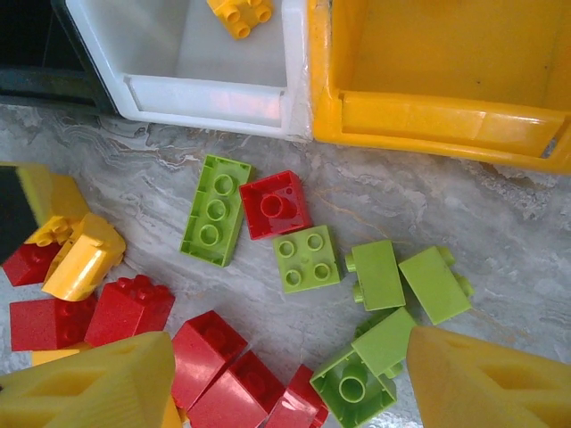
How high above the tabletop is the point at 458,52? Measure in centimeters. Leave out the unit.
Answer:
0.0
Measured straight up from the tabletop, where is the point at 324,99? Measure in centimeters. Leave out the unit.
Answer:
4.9
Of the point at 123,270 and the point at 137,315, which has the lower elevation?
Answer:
point at 123,270
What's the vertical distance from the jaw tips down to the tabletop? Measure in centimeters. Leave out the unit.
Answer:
11.2
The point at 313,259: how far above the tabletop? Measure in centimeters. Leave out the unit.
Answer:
1.9
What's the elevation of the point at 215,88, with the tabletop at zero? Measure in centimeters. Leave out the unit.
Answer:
4.4
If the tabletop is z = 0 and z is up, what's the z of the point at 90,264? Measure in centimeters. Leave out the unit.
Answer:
2.9
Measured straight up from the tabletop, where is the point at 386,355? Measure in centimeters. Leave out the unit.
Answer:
3.1
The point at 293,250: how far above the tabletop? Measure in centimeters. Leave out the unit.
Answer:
2.3
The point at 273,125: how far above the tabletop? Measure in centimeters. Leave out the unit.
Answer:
3.4
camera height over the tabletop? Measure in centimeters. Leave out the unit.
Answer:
20.4
